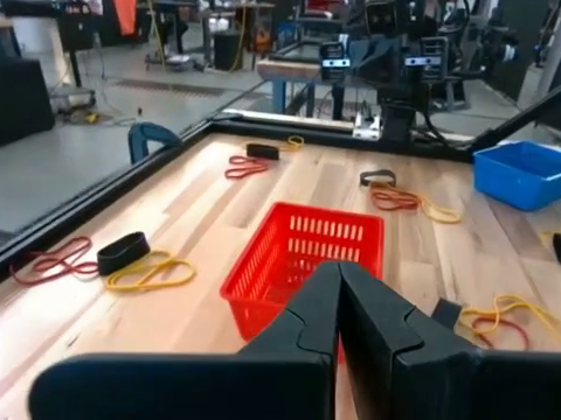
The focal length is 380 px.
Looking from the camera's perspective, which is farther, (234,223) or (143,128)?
(143,128)

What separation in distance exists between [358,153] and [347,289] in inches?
25.27

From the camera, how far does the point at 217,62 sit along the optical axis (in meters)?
5.478

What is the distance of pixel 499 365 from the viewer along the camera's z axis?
0.110ft

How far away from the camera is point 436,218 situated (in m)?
0.486

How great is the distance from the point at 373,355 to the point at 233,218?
413 millimetres

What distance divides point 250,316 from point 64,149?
3252mm

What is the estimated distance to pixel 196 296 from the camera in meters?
0.350

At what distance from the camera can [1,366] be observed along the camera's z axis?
28.2 cm

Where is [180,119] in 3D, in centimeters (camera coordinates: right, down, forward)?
(-97.0, -88.5, 377.8)

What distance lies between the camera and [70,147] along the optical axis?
3059 mm

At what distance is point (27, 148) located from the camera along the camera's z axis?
119.21 inches

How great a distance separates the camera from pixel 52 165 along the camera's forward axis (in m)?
2.761

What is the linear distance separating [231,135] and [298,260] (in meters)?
0.426

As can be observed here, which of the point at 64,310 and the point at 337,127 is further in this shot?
the point at 337,127

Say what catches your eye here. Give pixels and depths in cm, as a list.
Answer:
- red basket [303,263]: 39.1 cm

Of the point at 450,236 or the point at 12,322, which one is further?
the point at 450,236

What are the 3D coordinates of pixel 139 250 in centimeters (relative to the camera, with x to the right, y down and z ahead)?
(-14.2, 4.1, 39.3)
